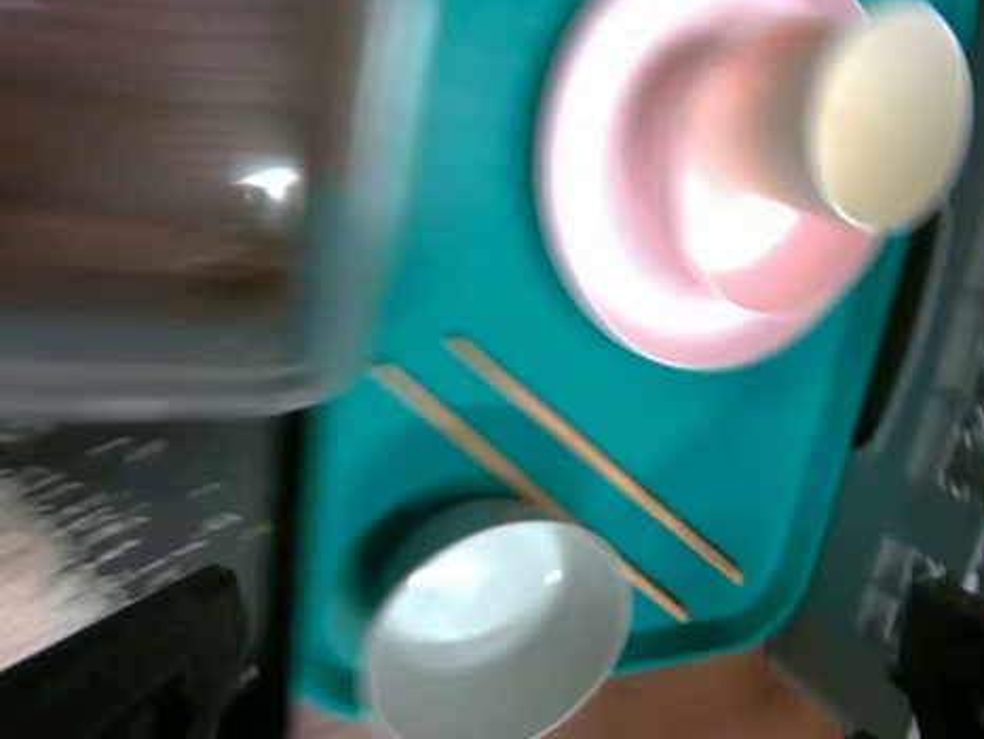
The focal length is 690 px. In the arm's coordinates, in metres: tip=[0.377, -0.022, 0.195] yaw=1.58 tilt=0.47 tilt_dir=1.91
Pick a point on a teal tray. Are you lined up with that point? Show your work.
Teal tray: pixel (731, 440)
Where the gripper would land: (350, 302)
Error right in the image ≈ 0.195 m
Error up in the image ≈ -0.096 m
Image right, in the arm's axes = (cos(yaw), sin(yaw)) = (cos(1.58), sin(1.58)) = (-0.009, 1.000)
Image up, in the arm's axes = (-sin(yaw), cos(yaw)) = (-1.000, -0.009)
Move = error right × image right + error up × image up = 0.195 × (-0.009, 1.000) + (-0.096) × (-1.000, -0.009) = (0.094, 0.196) m
Target = tip + move = (0.377, -0.022) + (0.094, 0.196) = (0.471, 0.174) m
Distance to move = √(0.094² + 0.196²) = 0.217 m
Lined up (within 0.02 m)? 0.217 ≥ 0.02, so no
